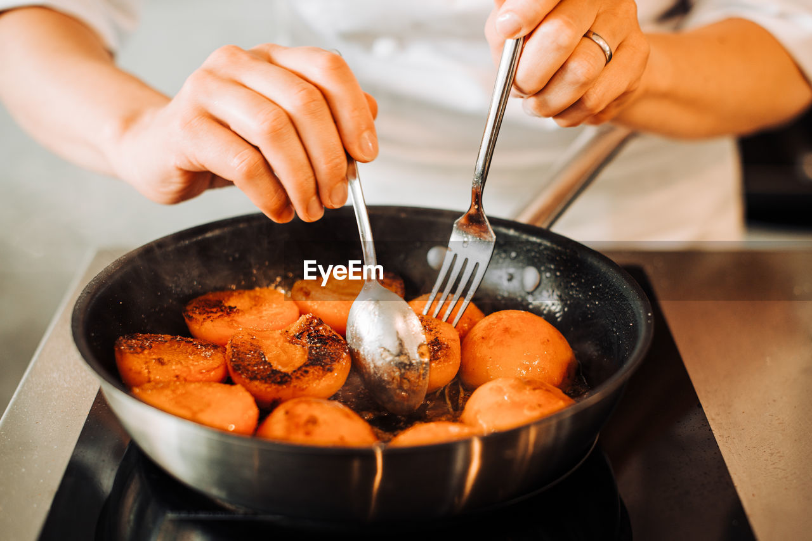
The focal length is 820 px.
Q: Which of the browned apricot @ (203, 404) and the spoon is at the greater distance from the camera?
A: Probably the spoon.
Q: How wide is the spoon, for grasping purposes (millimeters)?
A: About 36 mm.
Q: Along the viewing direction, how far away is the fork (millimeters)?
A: The depth is 439 mm.
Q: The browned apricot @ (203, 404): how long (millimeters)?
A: Looks like 56 mm.
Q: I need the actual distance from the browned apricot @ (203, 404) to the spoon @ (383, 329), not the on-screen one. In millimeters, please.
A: ~98 mm
